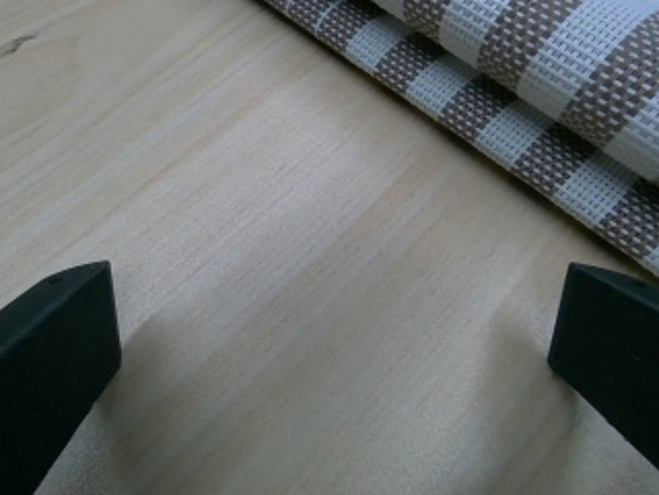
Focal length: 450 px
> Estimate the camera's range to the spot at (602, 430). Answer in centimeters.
9.6
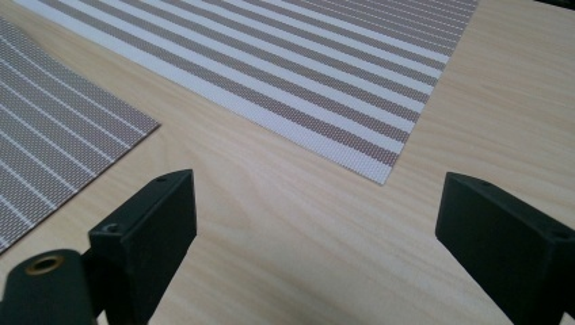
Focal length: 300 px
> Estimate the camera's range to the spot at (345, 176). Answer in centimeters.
18.2
